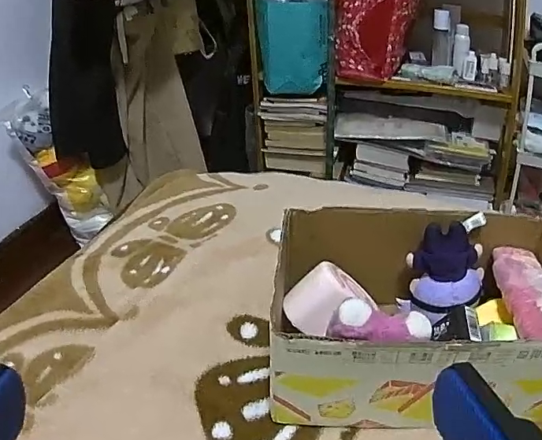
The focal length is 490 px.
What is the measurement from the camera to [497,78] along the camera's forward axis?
112.5 centimetres

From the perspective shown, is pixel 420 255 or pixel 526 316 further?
pixel 420 255

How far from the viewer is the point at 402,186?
4.284ft

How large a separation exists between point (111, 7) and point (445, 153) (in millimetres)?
922

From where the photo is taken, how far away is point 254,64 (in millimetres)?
1231

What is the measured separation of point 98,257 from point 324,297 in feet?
1.08

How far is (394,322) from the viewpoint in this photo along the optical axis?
0.971ft

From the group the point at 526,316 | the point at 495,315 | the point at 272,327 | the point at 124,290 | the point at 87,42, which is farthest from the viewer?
the point at 87,42

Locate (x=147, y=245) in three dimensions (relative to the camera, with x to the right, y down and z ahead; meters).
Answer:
(-0.155, 0.032, 0.598)

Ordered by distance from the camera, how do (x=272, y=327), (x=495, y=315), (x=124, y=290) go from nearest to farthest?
(x=272, y=327)
(x=495, y=315)
(x=124, y=290)

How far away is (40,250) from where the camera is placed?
1.36 metres

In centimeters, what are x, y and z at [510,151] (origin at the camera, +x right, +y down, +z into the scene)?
(62.0, -17.6, 113.7)

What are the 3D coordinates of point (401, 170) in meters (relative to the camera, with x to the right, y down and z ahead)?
(0.353, -0.134, 1.280)

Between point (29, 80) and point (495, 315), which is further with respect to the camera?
point (29, 80)

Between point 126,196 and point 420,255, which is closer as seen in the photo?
point 420,255

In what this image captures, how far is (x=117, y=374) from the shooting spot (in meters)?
0.40

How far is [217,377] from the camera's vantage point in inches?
15.69

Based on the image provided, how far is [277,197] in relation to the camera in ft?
2.23

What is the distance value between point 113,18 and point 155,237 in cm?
71.5

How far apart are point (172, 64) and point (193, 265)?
0.81 meters

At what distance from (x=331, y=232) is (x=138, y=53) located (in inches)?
35.90

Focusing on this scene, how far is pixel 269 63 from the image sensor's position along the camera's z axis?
46.33 inches

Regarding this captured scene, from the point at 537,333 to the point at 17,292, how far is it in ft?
4.45
